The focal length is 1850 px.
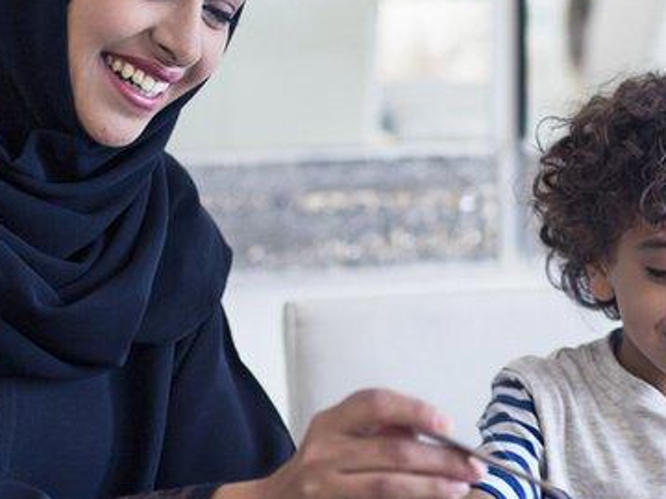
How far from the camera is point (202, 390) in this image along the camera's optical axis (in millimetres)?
1833

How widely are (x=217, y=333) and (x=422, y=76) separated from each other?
1023 millimetres

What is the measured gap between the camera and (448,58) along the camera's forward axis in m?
2.81

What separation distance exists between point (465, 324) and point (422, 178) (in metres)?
0.97

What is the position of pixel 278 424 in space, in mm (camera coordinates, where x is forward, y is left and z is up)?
(1881, 55, -177)

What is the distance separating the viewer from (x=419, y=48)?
2.80 meters

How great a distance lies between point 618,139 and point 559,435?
0.32 metres

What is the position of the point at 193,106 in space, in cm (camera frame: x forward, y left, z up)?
(274, 20, 21)

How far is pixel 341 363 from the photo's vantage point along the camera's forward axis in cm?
186

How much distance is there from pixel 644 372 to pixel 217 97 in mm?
1097

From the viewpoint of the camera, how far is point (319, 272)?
281 centimetres

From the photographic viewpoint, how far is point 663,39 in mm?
2840

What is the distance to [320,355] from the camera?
73.2 inches

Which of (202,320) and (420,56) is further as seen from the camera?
(420,56)

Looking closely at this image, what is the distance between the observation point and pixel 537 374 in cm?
179

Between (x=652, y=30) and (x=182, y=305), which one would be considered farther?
(x=652, y=30)

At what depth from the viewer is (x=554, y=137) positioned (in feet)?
9.14

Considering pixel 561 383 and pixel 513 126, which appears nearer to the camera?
pixel 561 383

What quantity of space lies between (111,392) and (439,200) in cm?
111

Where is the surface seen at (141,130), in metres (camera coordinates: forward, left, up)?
(1.73, 0.17, 0.11)

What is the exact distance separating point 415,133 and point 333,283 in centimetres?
26
